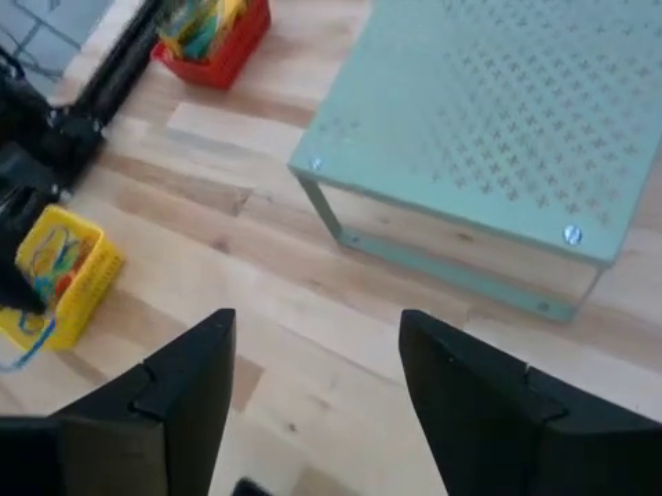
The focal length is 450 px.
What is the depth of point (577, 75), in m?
0.287
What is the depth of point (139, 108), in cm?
65.5
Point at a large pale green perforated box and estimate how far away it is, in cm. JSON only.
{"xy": [491, 119], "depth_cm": 29.7}
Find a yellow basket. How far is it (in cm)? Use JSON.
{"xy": [99, 269], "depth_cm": 51.2}
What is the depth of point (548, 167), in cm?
27.0
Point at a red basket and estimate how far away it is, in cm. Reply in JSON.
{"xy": [215, 73], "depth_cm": 56.6}
